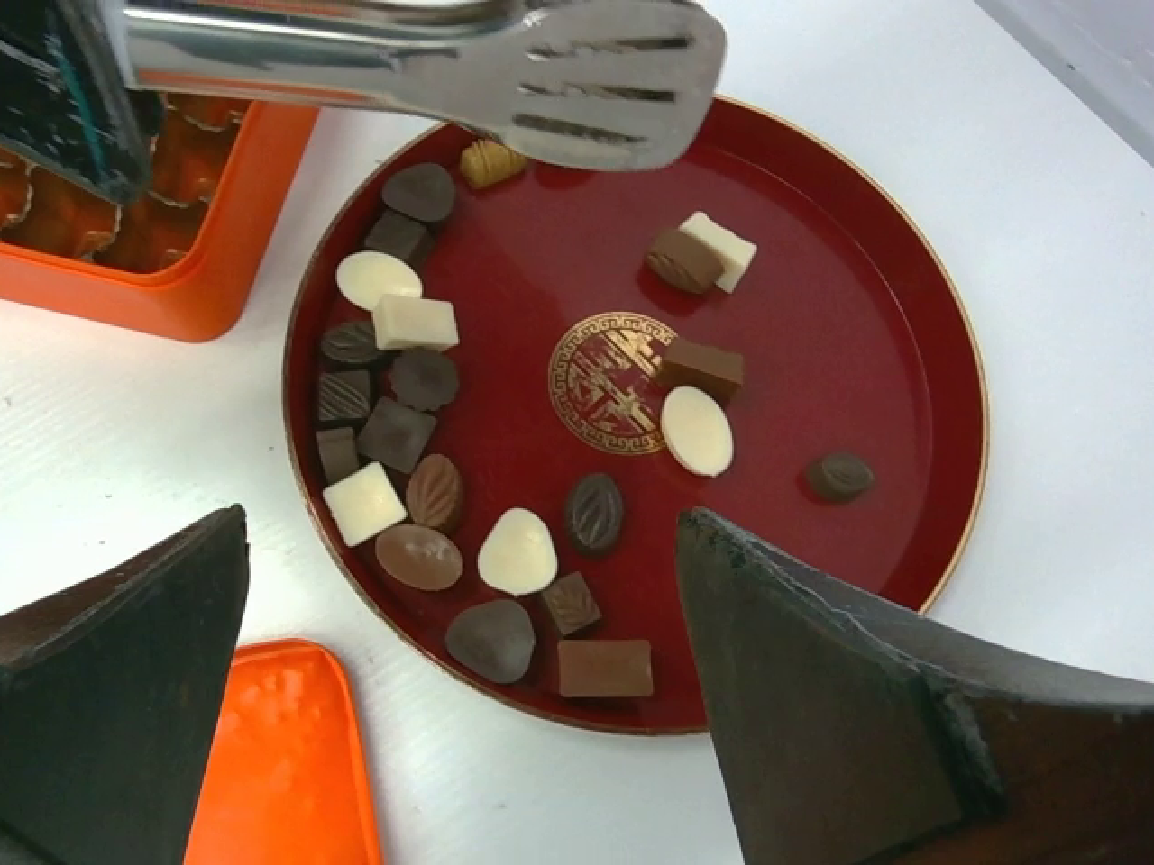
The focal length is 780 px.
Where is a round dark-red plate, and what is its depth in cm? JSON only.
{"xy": [844, 325], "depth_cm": 36.5}
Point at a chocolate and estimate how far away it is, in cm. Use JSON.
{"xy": [601, 665], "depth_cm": 30.2}
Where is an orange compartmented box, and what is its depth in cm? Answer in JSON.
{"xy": [148, 278], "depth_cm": 31.4}
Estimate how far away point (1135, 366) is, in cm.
36.4
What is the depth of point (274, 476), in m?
0.35
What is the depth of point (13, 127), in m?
0.17
